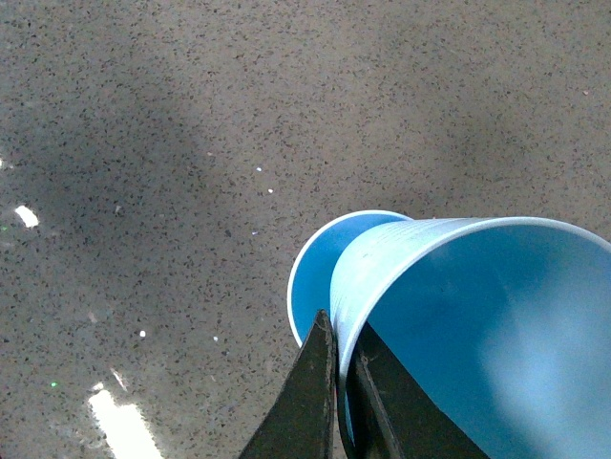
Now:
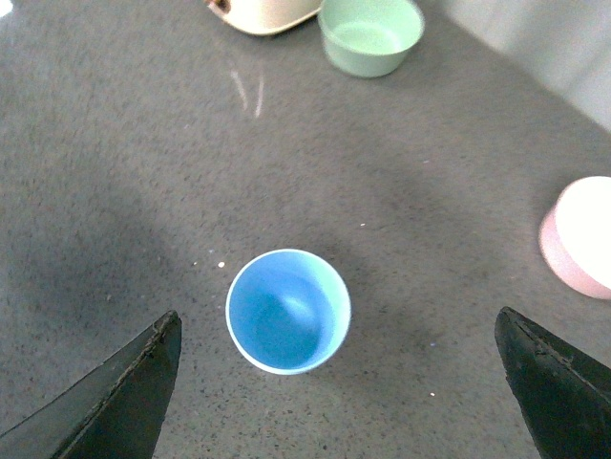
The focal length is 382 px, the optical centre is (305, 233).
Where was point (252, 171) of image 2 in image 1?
[332, 62]
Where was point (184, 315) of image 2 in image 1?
[213, 251]
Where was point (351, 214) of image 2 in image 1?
[460, 152]
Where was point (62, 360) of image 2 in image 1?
[54, 280]
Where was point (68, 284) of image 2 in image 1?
[67, 181]
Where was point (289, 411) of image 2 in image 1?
hidden
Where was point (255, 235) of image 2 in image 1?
[322, 158]
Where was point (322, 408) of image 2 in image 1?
hidden
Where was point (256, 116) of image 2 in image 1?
out of view
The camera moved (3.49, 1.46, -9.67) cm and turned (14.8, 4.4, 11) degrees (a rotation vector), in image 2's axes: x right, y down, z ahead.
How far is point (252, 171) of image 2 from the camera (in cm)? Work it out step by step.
Same point in image 1: (332, 62)
Lens distortion: small
With the camera's turn undone = (332, 62) rotated by (-14.8, -4.4, -11) degrees = (280, 171)
Disparity in x = 280 - 252 = 28 px
Pixels from centre = 280 - 305 = -25 px
Depth = (focal length * move right - pixels from centre * move ahead) / disparity = (382 * 3.49 - (-25) * (-9.67)) / 28 = (1333.18 - 241.75) / 28 = 1091.43 / 28 = 39.0 cm
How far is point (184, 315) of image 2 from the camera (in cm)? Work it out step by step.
Same point in image 1: (213, 251)
Lens distortion: small
With the camera's turn undone = (213, 251) rotated by (-14.8, -4.4, -11) degrees = (191, 376)
Disparity in y = 376 - 315 = 61 px
Pixels from centre = 376 - 233 = 143 px
Depth = (focal length * move down - pixels from centre * move ahead) / disparity = (382 * 1.46 - 143 * (-9.67)) / 61 = (557.72 - (-1382.81)) / 61 = 1940.53 / 61 = 31.8 cm
